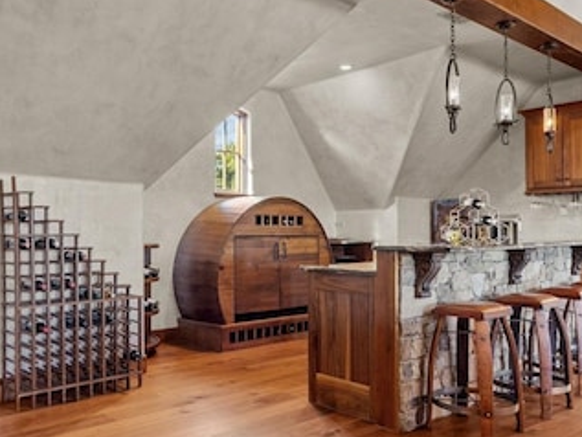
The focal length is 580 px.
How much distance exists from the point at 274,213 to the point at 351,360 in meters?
2.59

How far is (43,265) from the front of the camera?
4023mm

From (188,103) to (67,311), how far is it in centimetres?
179

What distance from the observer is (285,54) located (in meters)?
4.51

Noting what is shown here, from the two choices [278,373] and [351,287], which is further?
[278,373]

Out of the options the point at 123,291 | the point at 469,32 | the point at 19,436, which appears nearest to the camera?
the point at 19,436

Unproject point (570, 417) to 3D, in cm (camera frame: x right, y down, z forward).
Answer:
(165, 120, 360)

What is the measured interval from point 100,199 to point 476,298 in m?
2.87

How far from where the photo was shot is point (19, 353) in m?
3.65

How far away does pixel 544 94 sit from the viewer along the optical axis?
733cm

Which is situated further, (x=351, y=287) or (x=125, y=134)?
(x=125, y=134)

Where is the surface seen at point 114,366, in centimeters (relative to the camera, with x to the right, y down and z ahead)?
(-130, 109, 410)

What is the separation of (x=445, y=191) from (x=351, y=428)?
5.69 metres

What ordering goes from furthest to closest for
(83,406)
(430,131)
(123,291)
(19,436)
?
(430,131)
(123,291)
(83,406)
(19,436)

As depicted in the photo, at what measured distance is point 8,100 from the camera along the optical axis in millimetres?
3559

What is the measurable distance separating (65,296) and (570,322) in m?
3.92

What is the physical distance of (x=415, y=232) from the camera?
833 cm

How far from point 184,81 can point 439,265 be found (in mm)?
2199

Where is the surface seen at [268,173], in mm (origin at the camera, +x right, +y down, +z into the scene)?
(-298, -536, 7180)

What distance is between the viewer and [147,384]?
4231 mm

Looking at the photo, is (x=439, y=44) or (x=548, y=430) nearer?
(x=548, y=430)

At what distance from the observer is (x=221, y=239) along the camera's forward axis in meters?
5.50

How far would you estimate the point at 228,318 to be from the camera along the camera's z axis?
18.0 ft
